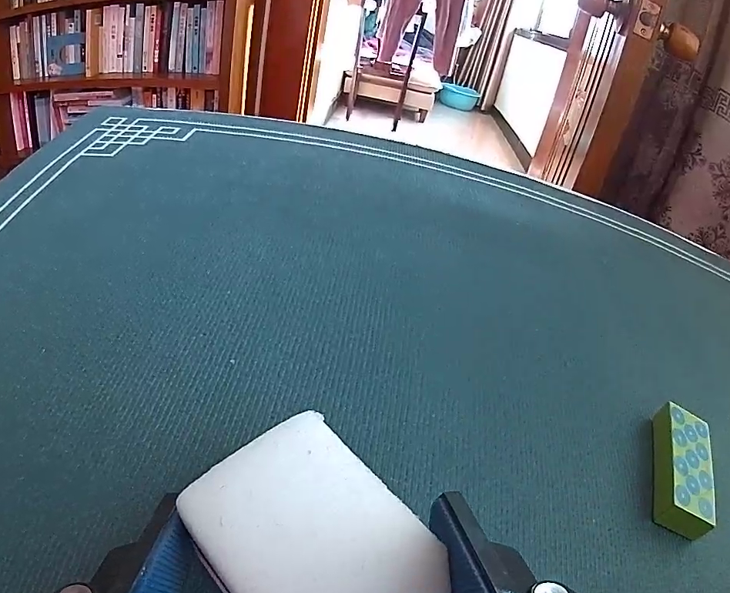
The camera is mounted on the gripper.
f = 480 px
The white sponge block near (314, 549): less than 6 inches from camera? (yes/no) Yes.
Measured from the camera, is the bookshelf near (68, 37) farther than the green table mat near (237, 299)? (yes/no) Yes.
how far the bookshelf near (68, 37) from the green table mat near (237, 299) 54.2 inches.
